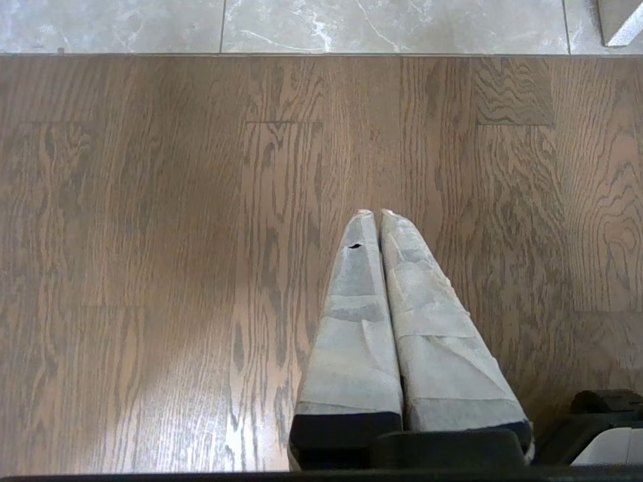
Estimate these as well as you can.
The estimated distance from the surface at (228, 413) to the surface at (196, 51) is 61.3 centimeters.
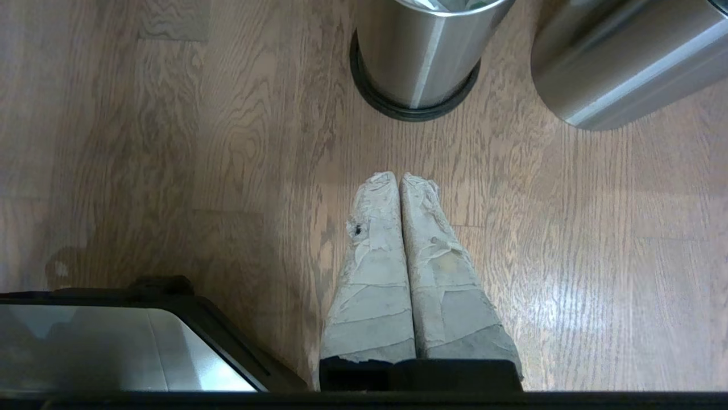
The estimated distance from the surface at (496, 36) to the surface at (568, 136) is 22.3 centimeters.
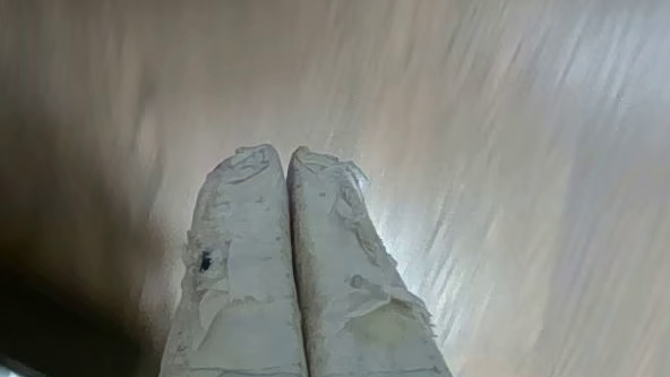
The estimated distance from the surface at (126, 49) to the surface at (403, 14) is 24.9 centimeters.
